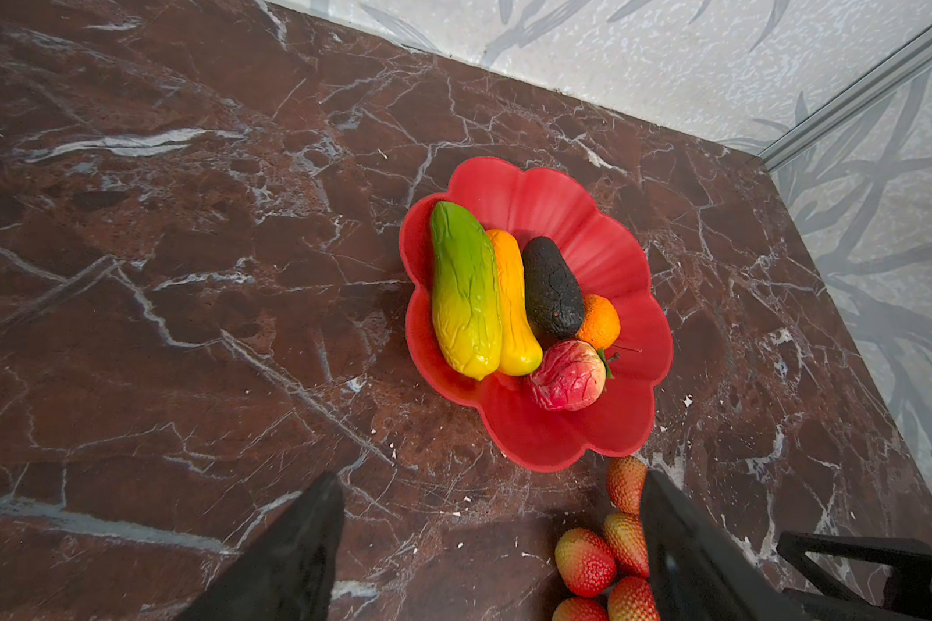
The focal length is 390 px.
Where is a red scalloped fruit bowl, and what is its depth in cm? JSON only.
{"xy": [537, 203], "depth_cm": 39.0}
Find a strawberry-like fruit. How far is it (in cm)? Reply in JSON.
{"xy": [584, 556], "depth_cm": 27.1}
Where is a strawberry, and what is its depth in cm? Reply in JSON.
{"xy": [627, 471], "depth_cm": 29.6}
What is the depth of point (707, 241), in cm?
54.8
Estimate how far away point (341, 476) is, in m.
0.253
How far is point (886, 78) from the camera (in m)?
0.613
